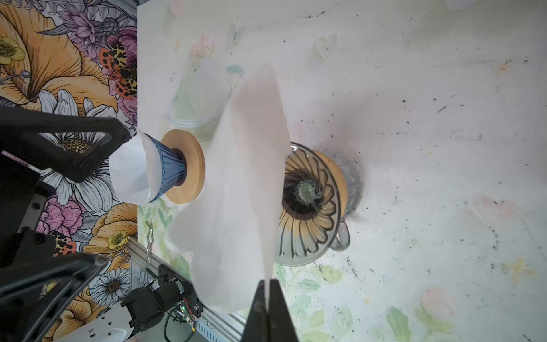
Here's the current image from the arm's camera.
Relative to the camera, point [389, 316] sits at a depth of 0.29 metres.
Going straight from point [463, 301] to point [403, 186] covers 0.15 metres.
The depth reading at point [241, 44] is 0.39 metres.
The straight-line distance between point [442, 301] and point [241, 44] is 0.52 metres.
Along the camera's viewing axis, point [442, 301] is 0.26 metres out.
